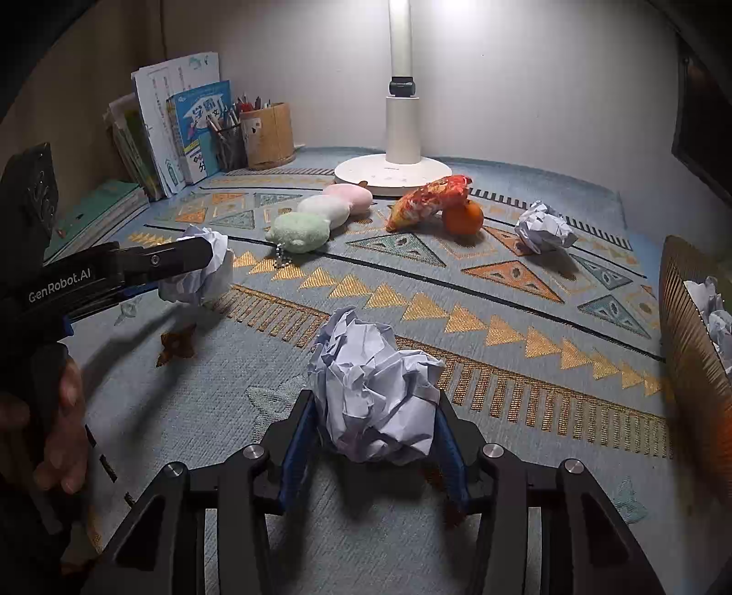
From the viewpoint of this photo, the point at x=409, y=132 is 31 cm away.
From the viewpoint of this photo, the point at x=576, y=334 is 16 cm away.
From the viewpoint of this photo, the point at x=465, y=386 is 14 cm away.
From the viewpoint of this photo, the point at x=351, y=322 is 12 cm away.
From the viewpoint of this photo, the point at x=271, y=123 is 37 cm away.
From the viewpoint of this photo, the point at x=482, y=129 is 32 cm away.
